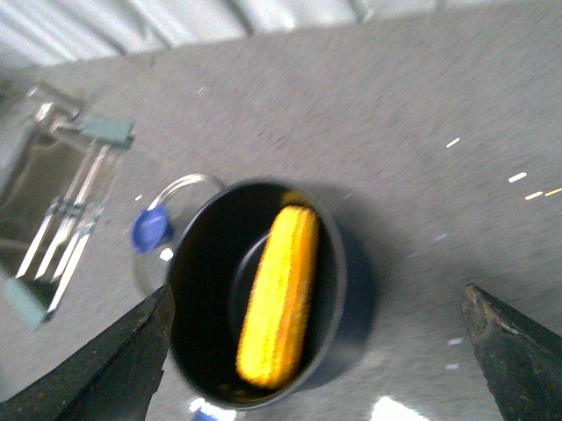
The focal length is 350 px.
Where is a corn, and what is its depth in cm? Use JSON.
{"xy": [277, 298], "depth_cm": 28.4}
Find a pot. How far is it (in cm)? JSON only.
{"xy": [337, 254], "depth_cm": 22.7}
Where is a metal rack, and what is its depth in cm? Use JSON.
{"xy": [62, 201], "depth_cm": 69.6}
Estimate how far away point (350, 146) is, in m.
0.361
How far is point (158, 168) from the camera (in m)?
0.545
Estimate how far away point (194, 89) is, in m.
0.562
